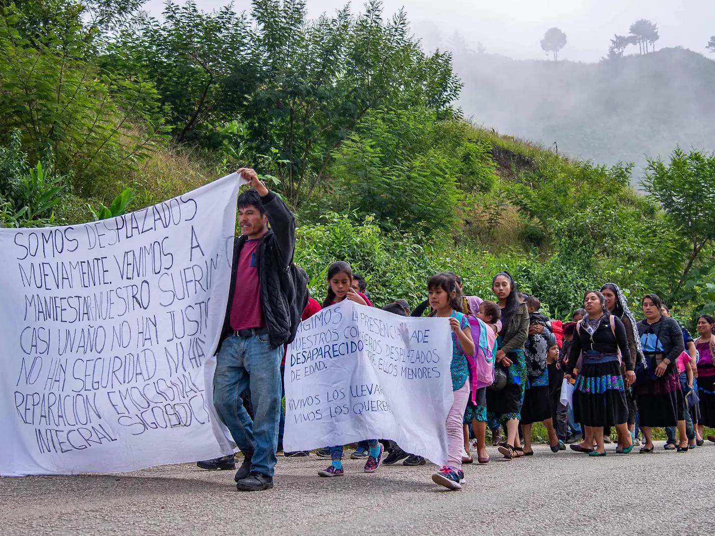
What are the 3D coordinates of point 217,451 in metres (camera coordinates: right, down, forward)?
(-1.06, 1.39, 5.78)

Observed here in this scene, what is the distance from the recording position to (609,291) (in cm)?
985

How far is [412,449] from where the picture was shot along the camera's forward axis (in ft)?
20.2

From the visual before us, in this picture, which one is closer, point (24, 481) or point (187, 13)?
point (24, 481)

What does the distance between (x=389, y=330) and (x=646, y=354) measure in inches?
211

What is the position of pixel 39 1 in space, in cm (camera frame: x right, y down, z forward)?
(-662, -556, 1601)

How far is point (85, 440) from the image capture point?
5957 mm

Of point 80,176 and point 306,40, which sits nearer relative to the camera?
point 80,176

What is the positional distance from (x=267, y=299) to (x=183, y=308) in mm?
758

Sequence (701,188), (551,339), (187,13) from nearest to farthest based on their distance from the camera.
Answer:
(551,339) → (187,13) → (701,188)

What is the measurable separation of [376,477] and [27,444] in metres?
2.86

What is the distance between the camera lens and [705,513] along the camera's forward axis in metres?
5.13

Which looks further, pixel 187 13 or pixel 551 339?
pixel 187 13

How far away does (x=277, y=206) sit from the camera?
562 centimetres

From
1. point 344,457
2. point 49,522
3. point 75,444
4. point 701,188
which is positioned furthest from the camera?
point 701,188

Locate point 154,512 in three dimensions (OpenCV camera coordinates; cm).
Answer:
(-124, 150, 467)

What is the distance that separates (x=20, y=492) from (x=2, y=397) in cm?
110

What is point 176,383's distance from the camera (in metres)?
5.87

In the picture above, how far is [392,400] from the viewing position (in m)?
6.47

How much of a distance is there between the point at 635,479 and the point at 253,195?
14.1ft

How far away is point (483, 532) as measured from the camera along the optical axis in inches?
173

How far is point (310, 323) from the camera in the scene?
22.7 feet

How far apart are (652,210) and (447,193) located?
14431 millimetres
